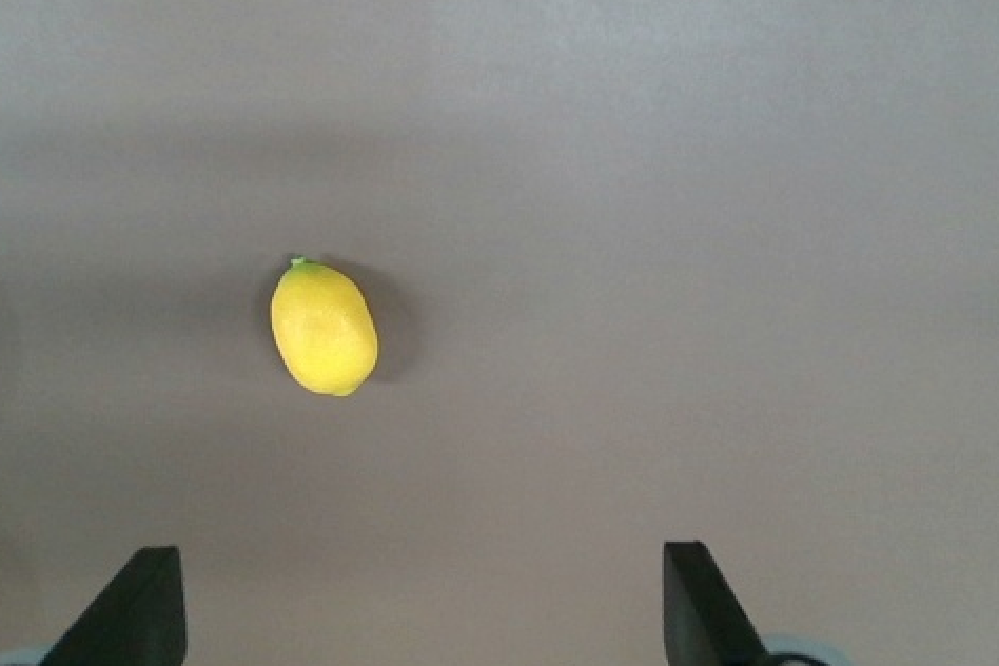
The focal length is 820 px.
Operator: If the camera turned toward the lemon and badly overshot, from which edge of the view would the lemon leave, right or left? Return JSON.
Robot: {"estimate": "right"}
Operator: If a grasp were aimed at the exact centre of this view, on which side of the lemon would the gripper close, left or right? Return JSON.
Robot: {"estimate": "right"}
